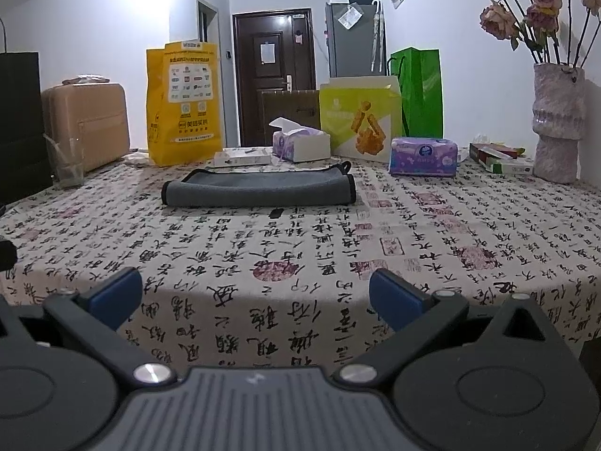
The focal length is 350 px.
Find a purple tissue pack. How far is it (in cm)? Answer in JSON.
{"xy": [411, 155], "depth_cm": 61.0}
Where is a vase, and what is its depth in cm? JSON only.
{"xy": [558, 161], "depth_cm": 50.0}
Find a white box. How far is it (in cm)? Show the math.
Position in the image: (260, 155)
Opposite edges: (213, 158), (271, 155)
Size in pixels = √((271 − 213)² + (158 − 155)²) = 58 px
True size ≈ 13.4 cm
Depth = focal length × true size ÷ size in pixels = 350 × 13.4 ÷ 58 = 80.9 cm
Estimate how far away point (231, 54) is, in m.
4.928
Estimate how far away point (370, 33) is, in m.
3.014
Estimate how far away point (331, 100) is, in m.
0.820
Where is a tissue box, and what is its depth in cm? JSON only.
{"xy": [296, 143], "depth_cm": 78.1}
